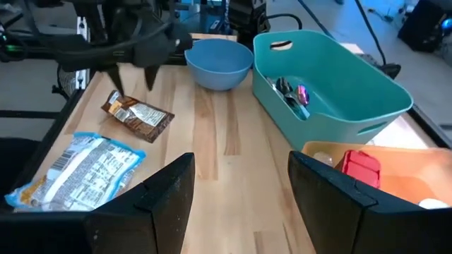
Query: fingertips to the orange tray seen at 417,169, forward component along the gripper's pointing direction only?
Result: 24.4cm
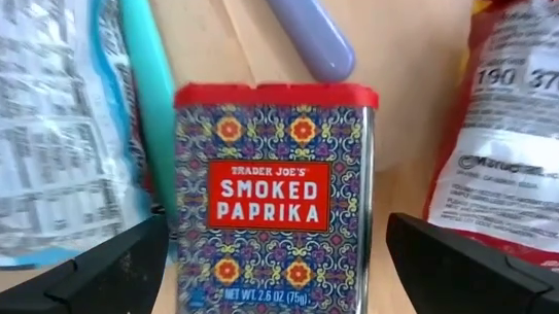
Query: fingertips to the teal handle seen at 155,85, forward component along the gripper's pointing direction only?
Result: 4.8cm
